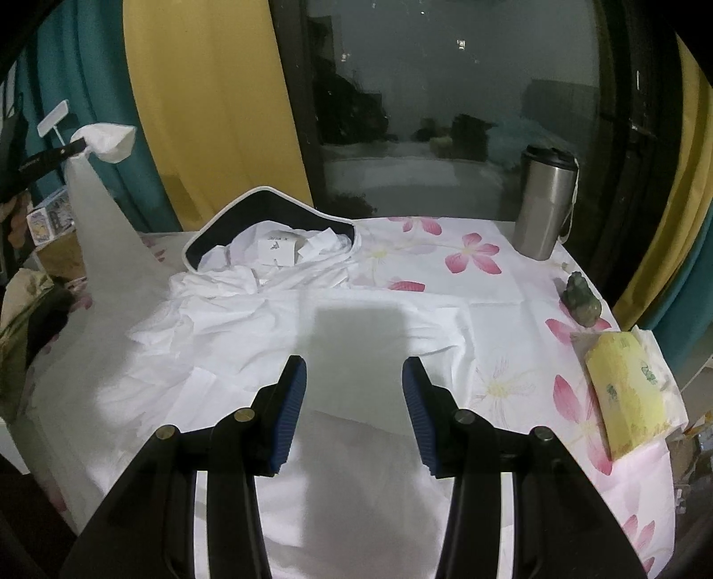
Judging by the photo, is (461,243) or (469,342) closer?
(469,342)

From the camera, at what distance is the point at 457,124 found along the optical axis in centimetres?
49.2

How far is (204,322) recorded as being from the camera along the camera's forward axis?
31.4cm

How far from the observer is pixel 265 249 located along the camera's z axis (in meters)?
0.395

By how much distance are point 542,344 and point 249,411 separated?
0.278 metres

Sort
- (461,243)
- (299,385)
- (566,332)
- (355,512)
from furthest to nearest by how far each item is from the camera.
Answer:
(461,243), (566,332), (355,512), (299,385)

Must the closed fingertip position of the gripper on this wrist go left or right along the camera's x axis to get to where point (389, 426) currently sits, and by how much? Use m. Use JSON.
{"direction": "right", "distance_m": 0.026}

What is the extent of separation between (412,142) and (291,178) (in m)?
0.288

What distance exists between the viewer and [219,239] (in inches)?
15.63

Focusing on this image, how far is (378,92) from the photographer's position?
0.448 metres

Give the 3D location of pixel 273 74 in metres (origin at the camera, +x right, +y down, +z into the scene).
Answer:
(-0.111, -0.298, 0.273)

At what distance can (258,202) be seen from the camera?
0.387m

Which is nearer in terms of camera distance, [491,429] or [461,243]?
[491,429]

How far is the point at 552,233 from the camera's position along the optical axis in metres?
0.311

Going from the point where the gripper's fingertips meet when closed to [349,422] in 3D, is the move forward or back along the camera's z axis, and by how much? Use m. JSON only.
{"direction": "forward", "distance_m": 0.075}

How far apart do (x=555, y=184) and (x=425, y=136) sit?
33.3 cm

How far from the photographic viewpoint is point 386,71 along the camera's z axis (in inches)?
16.44

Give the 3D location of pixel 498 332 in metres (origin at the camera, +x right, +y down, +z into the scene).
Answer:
(0.150, 0.041, 0.259)

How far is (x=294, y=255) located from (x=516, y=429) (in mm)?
352

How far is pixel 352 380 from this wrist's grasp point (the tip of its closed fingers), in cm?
11.8

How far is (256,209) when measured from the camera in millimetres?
396

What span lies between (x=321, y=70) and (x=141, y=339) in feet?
1.821

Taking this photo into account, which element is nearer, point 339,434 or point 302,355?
point 339,434

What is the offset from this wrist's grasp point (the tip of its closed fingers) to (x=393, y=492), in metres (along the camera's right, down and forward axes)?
(0.026, 0.103, 0.027)

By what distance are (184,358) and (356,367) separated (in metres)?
0.200

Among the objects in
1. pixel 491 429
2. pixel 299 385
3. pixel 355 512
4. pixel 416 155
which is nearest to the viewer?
pixel 491 429

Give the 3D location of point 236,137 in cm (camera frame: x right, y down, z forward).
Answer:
(-19.5, -25.7, 37.1)
